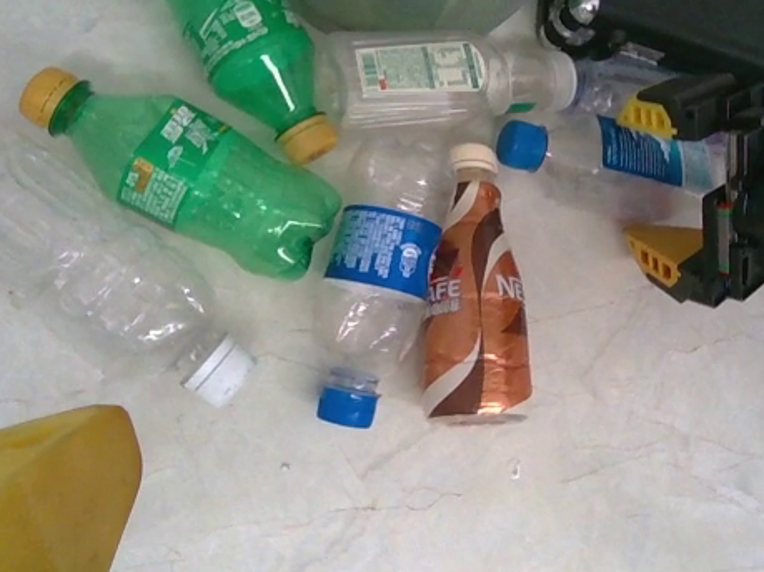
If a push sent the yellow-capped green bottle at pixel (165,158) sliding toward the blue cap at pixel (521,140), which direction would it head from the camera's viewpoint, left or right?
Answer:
right
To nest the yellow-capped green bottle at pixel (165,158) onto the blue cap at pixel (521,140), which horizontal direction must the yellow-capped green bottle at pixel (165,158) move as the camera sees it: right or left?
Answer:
right
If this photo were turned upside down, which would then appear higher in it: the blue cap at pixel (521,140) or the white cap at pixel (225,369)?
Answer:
the white cap
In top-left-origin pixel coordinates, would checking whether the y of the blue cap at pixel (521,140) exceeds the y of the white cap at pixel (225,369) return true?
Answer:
no
